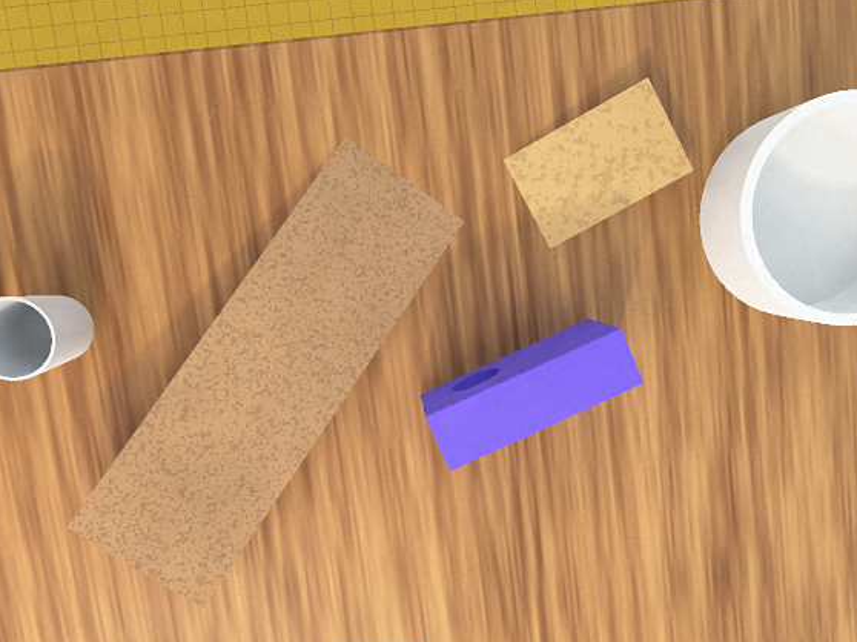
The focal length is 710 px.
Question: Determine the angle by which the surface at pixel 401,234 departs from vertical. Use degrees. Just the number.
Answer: 80

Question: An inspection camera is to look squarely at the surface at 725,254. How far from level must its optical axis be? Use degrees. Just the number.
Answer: 1

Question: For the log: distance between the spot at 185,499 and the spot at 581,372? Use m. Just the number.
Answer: 0.176

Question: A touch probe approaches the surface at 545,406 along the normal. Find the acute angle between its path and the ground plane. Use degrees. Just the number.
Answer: 90

